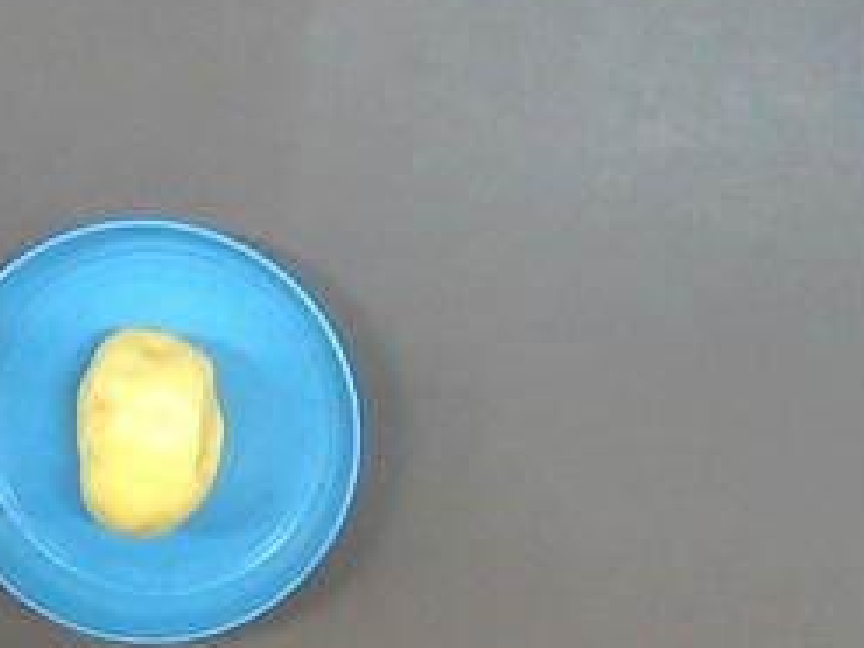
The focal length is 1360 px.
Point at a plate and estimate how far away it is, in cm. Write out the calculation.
Location: (8, 436)
Edges: (145, 222), (145, 642)
Span in pixels = 642 - 222 = 420 px
Physical span ~ 19.7 cm
Depth = focal length * physical span / span in pixels = 1360 * 19.7 / 420 = 63.8 cm
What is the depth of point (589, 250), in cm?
63.5
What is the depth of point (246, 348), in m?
0.634
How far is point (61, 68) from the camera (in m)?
0.626
